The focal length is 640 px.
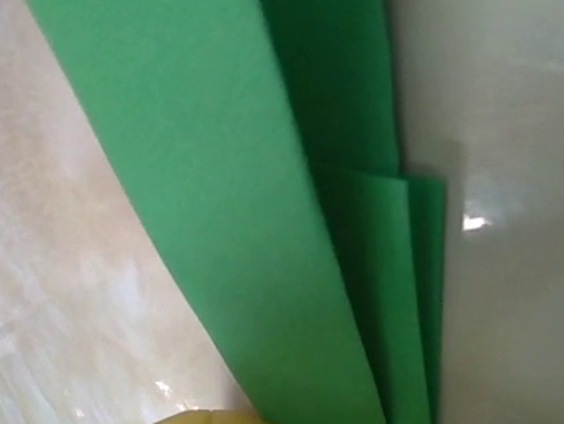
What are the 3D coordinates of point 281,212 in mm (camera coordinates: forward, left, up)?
(62, 0, 0)

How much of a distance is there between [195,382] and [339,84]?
0.194 ft

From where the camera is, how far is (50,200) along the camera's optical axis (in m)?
0.117

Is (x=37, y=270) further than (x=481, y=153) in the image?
Yes

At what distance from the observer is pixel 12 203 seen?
0.436 ft

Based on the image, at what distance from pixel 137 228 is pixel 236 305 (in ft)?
0.088

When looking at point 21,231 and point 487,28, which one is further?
point 21,231

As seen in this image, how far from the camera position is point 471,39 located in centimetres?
4.9

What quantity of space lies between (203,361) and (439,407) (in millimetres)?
40

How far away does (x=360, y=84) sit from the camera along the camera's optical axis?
0.055 m

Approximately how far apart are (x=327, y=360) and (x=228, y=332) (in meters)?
0.016

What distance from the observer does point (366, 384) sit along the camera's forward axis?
6.7cm

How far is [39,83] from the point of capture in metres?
0.105

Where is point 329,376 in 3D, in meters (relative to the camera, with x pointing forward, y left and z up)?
(0.070, -0.005, -0.018)

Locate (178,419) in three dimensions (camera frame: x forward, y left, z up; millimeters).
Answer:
(85, 14, -28)

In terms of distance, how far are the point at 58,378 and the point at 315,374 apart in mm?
95

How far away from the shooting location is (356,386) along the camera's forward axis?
6.8cm

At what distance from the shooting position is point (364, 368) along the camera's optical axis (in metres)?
0.066

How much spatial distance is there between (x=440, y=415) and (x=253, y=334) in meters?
0.023

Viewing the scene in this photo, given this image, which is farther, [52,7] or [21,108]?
[21,108]

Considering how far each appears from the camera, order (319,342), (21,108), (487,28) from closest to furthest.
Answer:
(487,28) → (319,342) → (21,108)

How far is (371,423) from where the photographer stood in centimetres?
6.9

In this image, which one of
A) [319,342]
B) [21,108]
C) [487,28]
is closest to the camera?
[487,28]
